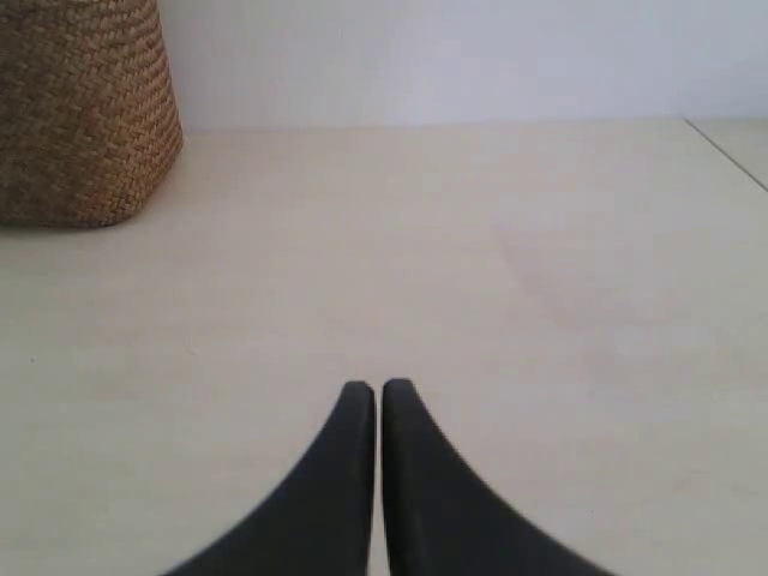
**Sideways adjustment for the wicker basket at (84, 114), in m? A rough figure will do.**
0.21m left.

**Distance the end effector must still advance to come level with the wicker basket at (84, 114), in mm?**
345mm.

